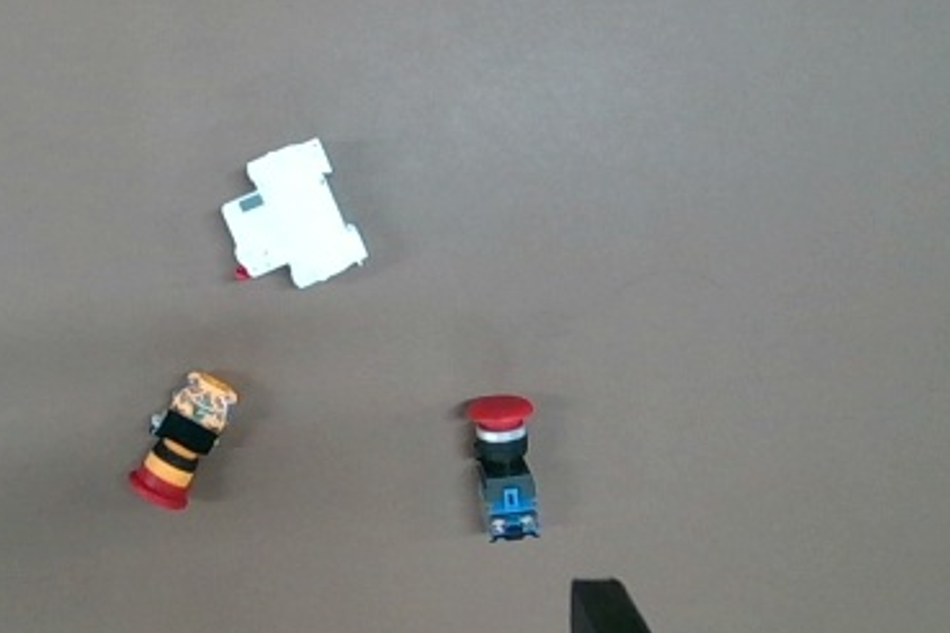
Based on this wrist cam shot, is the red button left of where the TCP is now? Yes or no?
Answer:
no
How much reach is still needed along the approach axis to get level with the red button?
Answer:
approximately 39.5 cm
